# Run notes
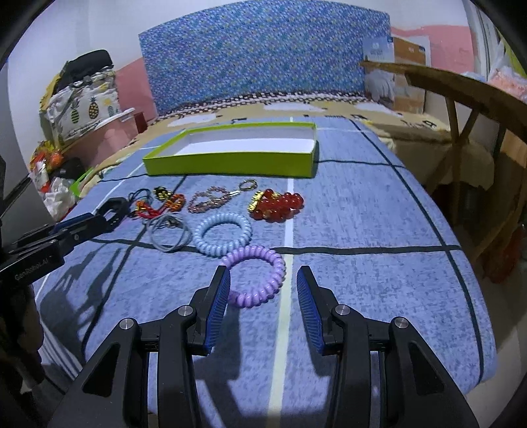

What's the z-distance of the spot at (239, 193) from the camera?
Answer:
234 millimetres.
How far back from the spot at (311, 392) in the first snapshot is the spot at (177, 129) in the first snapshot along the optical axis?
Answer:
768 millimetres.
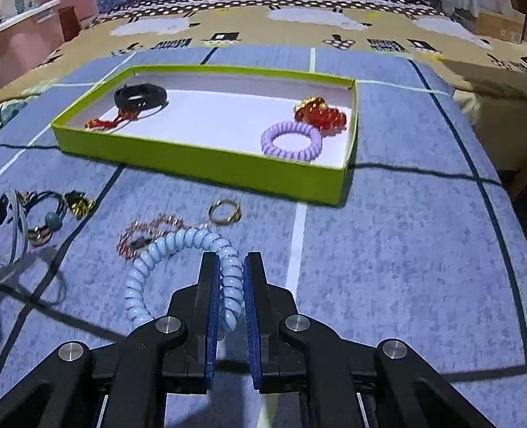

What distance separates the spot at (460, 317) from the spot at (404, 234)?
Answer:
69 millimetres.
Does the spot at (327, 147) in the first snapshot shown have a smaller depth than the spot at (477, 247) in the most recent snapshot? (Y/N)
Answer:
N.
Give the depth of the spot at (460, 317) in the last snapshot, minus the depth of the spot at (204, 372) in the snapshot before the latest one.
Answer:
60 millimetres.
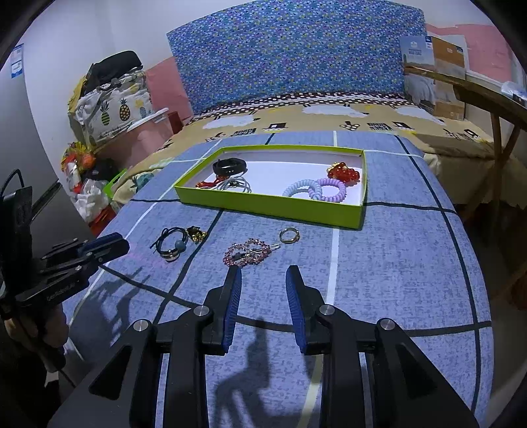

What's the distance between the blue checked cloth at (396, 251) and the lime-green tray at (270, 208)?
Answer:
152 millimetres.
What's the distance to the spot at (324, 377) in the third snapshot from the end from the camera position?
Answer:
85 millimetres.
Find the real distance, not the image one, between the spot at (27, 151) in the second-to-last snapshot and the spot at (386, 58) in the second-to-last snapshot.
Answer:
500 millimetres.
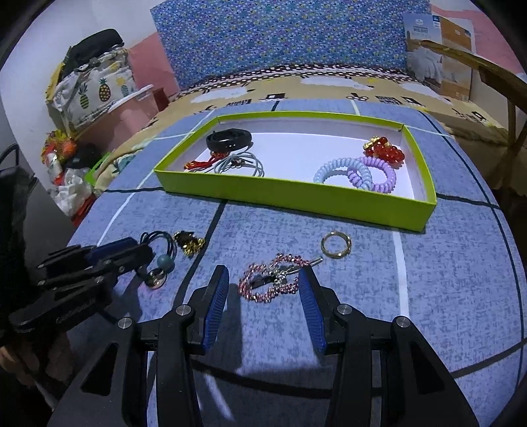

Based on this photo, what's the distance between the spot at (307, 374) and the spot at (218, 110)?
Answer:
485 millimetres.
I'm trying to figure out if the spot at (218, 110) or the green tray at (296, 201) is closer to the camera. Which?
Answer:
The green tray at (296, 201).
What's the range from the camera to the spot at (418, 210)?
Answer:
116 millimetres.
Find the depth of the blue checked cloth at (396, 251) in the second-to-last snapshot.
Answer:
176 millimetres.
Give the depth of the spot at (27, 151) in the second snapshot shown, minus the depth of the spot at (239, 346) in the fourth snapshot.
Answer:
172 millimetres.
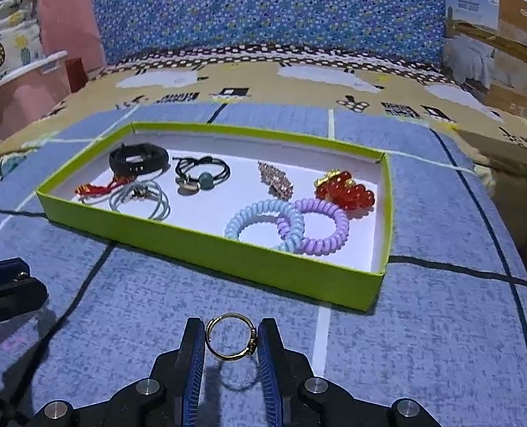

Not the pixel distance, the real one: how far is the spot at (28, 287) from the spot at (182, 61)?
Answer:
1211 millimetres.
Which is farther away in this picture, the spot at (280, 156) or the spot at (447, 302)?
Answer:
The spot at (280, 156).
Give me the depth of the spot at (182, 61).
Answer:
1112 millimetres.
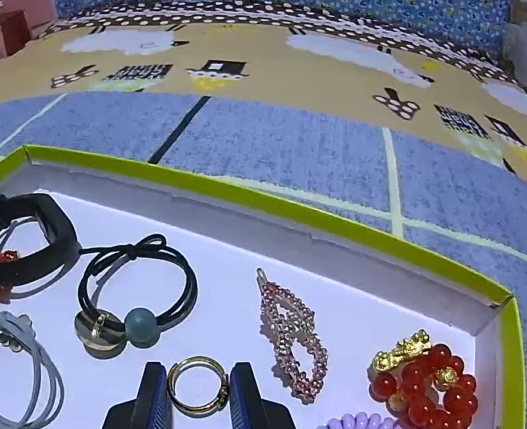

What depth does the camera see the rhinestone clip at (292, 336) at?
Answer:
136 millimetres.
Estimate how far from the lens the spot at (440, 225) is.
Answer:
207 millimetres.
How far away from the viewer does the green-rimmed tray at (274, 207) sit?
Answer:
159 millimetres.
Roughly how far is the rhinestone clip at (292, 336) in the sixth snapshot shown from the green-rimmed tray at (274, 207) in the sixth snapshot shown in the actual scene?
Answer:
56 millimetres.
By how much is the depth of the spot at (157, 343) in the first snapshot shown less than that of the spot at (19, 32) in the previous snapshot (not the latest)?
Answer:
624 millimetres.
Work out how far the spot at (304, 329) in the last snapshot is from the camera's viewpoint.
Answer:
138 millimetres.
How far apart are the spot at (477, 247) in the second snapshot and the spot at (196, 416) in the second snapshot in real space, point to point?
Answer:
201 millimetres.
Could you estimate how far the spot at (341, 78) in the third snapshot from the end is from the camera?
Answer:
788 millimetres.
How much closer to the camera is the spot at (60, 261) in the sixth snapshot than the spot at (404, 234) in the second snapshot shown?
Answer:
49 millimetres.
